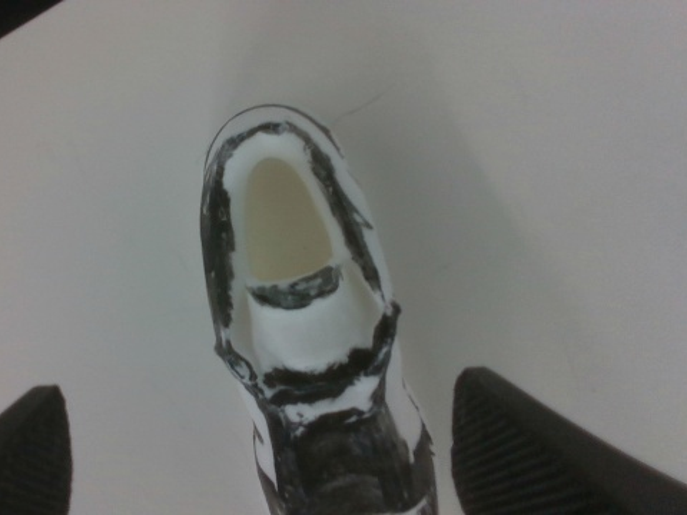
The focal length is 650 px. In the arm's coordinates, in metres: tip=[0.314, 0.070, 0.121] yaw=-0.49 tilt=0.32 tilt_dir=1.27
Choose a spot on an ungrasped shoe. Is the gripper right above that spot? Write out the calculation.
Ungrasped shoe: pixel (307, 299)
Going straight down, the gripper lands at: (277, 368)
Offset right in the picture ≈ 0.008 m
Offset up in the picture ≈ 0.018 m
Picture right, in the arm's axes = (cos(yaw), sin(yaw)) = (cos(-0.49), sin(-0.49)) = (0.882, -0.471)
Picture up, in the arm's axes = (-sin(yaw), cos(yaw)) = (0.471, 0.882)
Move = offset right × picture right + offset up × picture up = 0.008 × (0.882, -0.471) + 0.018 × (0.471, 0.882) = (0.016, 0.012) m
Goal = tip + move = (0.314, 0.070) + (0.016, 0.012) = (0.330, 0.082) m
Distance to move = √(0.016² + 0.012²) = 0.02000 m
Lined up (within 0.02 m)? 0.02000 ≥ 0.02, so no
